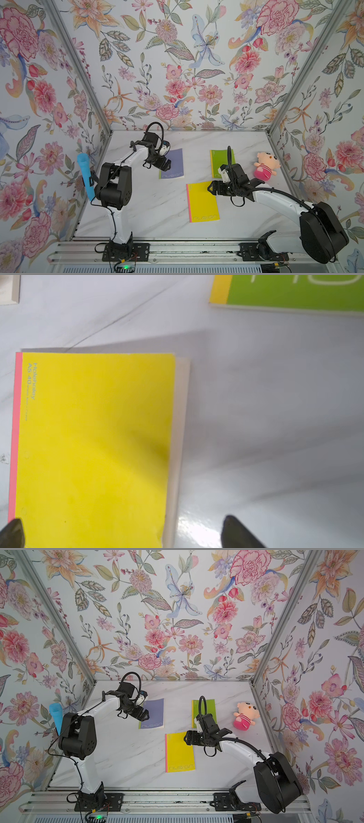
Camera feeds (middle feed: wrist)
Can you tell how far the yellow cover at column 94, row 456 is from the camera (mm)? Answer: about 155 mm
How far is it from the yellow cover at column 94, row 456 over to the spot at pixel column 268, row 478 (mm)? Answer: about 105 mm
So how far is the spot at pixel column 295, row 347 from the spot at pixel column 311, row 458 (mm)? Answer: about 52 mm
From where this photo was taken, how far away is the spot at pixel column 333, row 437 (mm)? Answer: about 135 mm
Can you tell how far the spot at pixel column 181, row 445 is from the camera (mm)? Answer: about 145 mm
